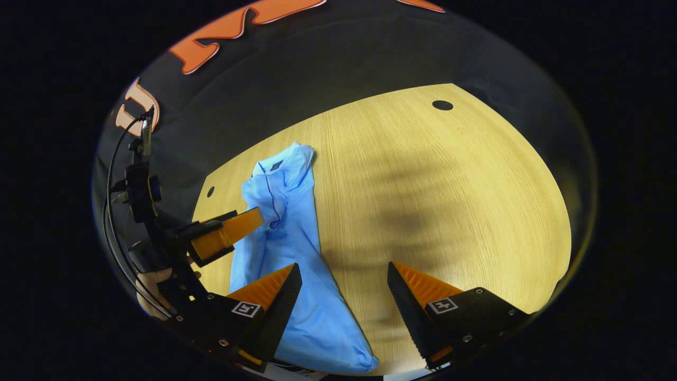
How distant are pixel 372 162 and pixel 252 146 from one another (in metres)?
0.484

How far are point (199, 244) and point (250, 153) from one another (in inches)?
20.02

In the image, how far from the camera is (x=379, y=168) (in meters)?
0.283

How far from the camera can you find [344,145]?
13.83 inches

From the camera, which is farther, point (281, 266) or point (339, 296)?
point (281, 266)

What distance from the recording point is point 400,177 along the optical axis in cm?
25.8

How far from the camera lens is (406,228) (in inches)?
8.43

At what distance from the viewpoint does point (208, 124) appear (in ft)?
1.184

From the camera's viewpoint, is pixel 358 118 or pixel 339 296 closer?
pixel 339 296

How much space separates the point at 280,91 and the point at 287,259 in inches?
18.04

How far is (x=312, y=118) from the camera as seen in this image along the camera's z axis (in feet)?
1.575

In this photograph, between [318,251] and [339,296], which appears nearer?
[339,296]

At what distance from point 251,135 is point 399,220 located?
21.58 inches

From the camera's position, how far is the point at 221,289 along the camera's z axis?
0.930 feet

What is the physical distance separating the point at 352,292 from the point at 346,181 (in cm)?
20.4

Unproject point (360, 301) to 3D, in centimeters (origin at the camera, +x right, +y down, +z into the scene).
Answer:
(2.8, 16.3, 18.4)

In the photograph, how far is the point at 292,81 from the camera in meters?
0.334

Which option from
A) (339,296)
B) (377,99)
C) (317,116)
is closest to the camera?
(339,296)

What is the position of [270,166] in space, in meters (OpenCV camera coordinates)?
(-0.188, -0.085, 0.427)

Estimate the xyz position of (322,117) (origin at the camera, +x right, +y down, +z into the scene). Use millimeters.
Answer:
(-51, -265, 459)

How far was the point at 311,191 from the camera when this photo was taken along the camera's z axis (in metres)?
0.316

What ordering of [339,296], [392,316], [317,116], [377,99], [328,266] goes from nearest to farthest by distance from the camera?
[392,316]
[339,296]
[328,266]
[377,99]
[317,116]

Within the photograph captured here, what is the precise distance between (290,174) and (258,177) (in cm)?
9.4
